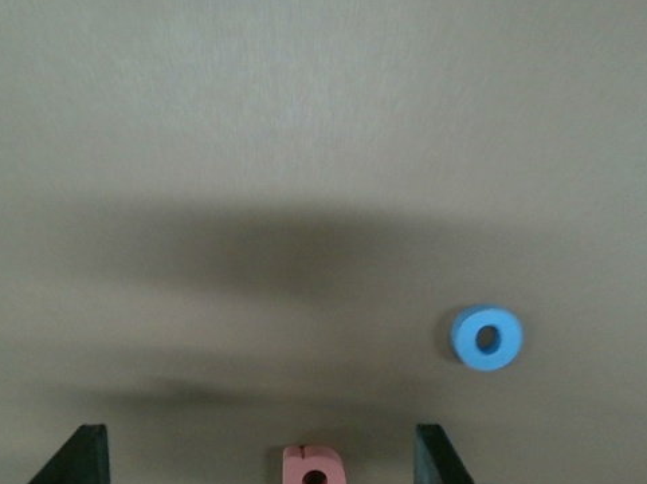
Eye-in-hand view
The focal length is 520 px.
- range to the surface at column 279, row 148: 18.7 cm
- the surface at column 44, row 422 camera range: 19.7 cm
- depth of the surface at column 348, row 6: 18.1 cm
- Distance (the surface at column 589, row 89, the surface at column 279, row 148): 11.5 cm
